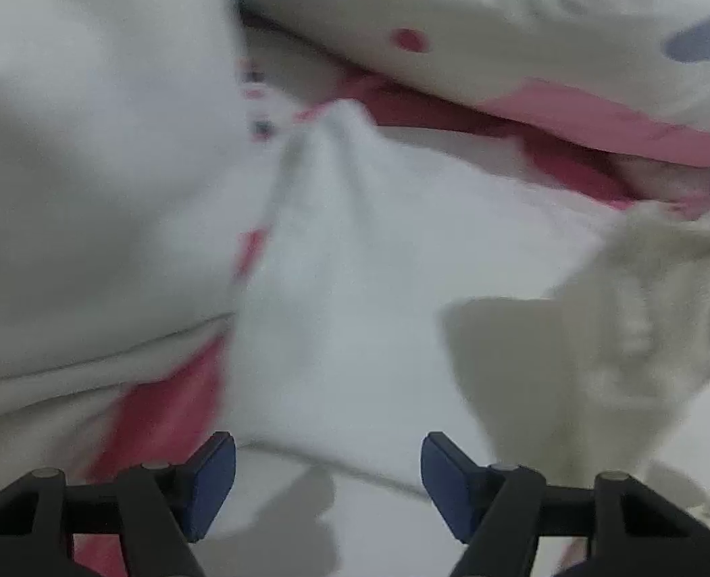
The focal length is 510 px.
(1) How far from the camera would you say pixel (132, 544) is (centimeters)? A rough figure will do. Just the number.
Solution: 7
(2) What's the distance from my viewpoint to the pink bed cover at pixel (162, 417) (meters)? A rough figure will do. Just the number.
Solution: 0.19
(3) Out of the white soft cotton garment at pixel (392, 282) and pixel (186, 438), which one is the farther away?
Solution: white soft cotton garment at pixel (392, 282)
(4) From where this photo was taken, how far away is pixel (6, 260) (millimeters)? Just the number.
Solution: 144
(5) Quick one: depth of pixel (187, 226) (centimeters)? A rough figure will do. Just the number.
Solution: 20
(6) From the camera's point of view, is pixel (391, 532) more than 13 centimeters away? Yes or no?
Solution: yes
